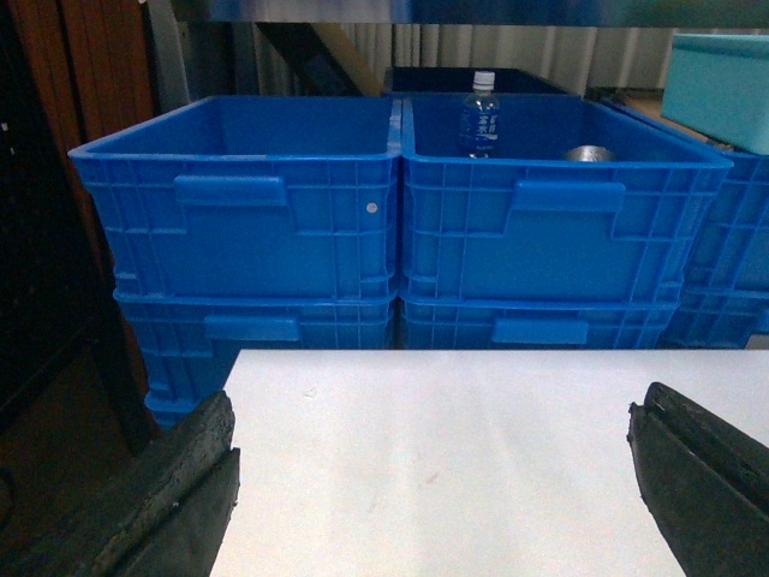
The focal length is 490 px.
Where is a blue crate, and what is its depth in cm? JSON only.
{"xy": [252, 197], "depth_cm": 44.8}
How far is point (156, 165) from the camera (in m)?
0.45
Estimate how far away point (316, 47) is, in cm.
118.7
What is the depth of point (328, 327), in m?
0.54
